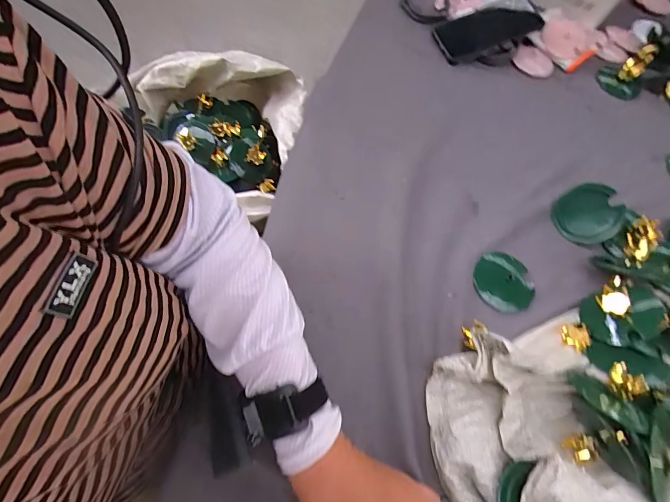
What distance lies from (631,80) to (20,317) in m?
0.862

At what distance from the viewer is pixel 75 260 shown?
194 mm

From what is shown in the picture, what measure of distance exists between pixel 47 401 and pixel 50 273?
7.1 centimetres

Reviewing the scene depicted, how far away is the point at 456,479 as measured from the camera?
328mm

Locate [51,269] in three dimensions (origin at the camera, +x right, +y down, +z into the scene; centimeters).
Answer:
(-14.5, 0.9, 18.5)

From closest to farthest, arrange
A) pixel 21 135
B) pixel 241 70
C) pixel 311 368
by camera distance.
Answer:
pixel 21 135, pixel 311 368, pixel 241 70

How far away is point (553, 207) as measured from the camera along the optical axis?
0.485 meters

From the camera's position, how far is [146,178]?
231 millimetres

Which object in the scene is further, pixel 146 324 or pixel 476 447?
pixel 476 447

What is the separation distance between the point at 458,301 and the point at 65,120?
396 millimetres

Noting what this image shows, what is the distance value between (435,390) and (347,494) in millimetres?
158

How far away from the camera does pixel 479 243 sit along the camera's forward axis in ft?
1.518

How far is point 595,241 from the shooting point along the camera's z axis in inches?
18.72

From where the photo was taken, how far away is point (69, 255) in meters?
0.192

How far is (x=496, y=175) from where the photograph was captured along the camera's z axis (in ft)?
1.611

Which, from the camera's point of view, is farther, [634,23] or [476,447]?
[634,23]

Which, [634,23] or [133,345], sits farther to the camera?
[634,23]

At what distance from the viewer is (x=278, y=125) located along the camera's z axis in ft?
2.262

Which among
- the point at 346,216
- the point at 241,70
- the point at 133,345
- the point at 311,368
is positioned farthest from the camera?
the point at 241,70

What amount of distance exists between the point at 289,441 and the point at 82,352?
15.1 centimetres

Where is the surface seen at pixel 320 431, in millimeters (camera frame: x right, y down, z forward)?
(-11, 136, 270)

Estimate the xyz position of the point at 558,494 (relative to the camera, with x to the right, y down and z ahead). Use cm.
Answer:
(19.2, 21.0, 31.0)

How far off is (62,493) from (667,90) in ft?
3.058
